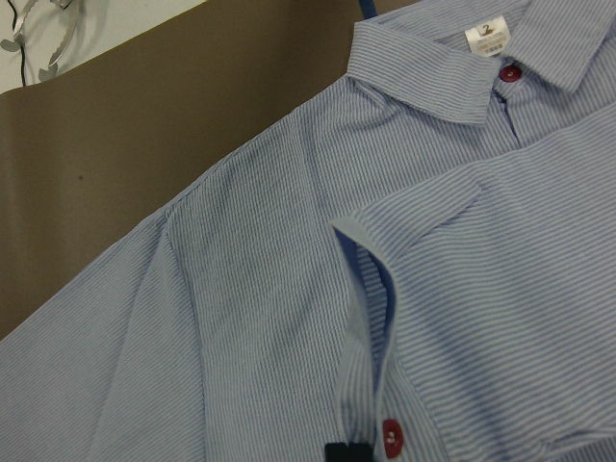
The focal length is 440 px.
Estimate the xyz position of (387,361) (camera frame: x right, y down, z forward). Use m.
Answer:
(0.035, 0.060, 0.201)

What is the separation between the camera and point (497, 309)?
0.244 meters

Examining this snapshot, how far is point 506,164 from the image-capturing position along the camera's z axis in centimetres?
28.0

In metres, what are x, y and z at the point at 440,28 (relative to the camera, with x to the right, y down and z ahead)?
(0.093, -0.143, 0.316)

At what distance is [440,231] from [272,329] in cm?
13.0

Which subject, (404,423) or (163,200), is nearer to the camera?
(404,423)

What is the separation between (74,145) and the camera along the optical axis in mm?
406

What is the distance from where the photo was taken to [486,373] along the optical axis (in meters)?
0.230

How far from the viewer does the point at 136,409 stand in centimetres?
32.9

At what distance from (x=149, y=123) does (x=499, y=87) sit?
0.277 m

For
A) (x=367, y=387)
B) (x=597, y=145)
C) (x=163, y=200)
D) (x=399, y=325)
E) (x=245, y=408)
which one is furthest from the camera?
(x=163, y=200)

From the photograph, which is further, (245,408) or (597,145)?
(245,408)

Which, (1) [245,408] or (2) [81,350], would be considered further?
(2) [81,350]

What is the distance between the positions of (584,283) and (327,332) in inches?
6.07

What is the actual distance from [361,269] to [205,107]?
221mm

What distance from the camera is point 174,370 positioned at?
325 mm

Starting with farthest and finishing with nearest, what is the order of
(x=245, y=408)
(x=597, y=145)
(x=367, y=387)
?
(x=245, y=408)
(x=597, y=145)
(x=367, y=387)

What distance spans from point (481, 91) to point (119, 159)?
294 millimetres

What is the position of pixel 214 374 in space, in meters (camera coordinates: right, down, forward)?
(-0.067, 0.103, 0.314)

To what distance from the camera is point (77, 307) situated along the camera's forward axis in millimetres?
366

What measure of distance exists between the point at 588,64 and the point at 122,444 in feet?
1.338

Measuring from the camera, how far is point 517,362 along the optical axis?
23.1cm

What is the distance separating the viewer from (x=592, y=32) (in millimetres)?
280
